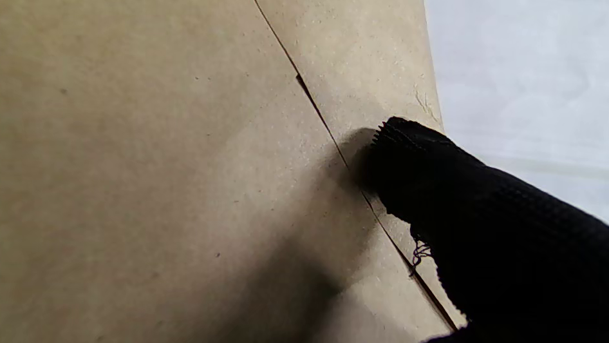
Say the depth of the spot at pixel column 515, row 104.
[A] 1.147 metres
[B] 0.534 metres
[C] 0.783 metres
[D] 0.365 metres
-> [B] 0.534 metres
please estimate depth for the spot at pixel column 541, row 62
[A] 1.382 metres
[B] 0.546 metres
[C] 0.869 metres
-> [B] 0.546 metres
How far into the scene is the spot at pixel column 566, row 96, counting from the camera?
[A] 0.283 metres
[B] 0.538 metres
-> [B] 0.538 metres
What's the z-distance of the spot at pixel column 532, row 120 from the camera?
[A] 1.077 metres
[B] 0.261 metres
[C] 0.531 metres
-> [C] 0.531 metres
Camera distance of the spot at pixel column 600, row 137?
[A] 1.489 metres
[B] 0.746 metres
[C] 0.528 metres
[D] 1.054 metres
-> [C] 0.528 metres
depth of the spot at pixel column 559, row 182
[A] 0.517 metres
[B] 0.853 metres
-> [A] 0.517 metres
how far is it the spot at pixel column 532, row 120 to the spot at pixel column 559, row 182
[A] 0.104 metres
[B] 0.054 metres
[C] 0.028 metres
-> [A] 0.104 metres
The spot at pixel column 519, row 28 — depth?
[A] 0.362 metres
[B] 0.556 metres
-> [B] 0.556 metres
